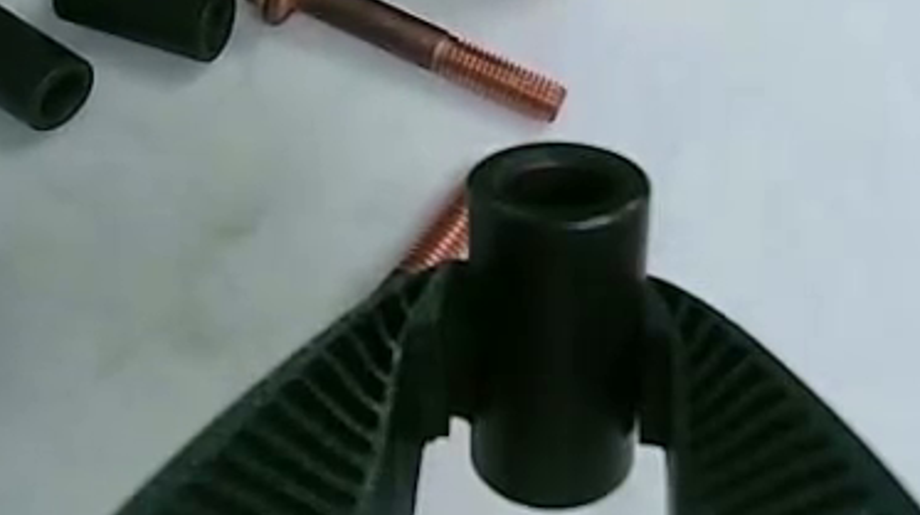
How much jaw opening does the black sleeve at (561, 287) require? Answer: around 2.0cm
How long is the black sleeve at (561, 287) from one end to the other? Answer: around 4.4cm
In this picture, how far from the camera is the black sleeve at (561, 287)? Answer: around 12.1cm
